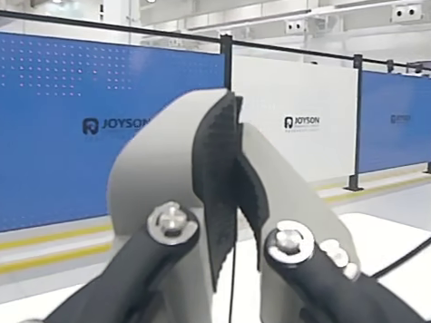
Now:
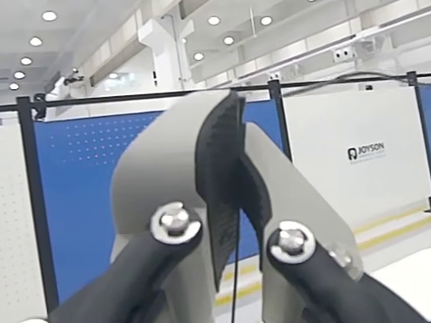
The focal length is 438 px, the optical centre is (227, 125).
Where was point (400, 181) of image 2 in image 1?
[328, 156]
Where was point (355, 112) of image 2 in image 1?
[298, 84]
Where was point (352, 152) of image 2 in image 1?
[288, 121]
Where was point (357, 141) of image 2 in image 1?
[295, 111]
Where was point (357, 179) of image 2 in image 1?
[287, 147]
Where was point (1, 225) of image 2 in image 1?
out of view
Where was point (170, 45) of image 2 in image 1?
out of view
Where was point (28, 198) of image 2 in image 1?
out of view
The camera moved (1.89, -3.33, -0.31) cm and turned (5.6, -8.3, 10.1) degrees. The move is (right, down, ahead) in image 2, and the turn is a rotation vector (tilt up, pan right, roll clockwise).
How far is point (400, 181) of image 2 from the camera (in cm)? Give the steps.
Match in image 1: (328, 156)
Lens distortion: small
Without the rotation = (328, 156) rotated by (-5.6, 8.3, -10.1) degrees = (407, 177)
Parallax in x = 407 - 400 = 7 px, too small to triangulate
Depth: about 328.6 cm
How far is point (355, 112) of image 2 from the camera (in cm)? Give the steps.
Match in image 1: (298, 84)
Lens distortion: small
Without the rotation = (298, 84) rotated by (-5.6, 8.3, -10.1) degrees = (359, 108)
Parallax in x = 359 - 355 = 4 px, too small to triangulate
Depth: about 308.9 cm
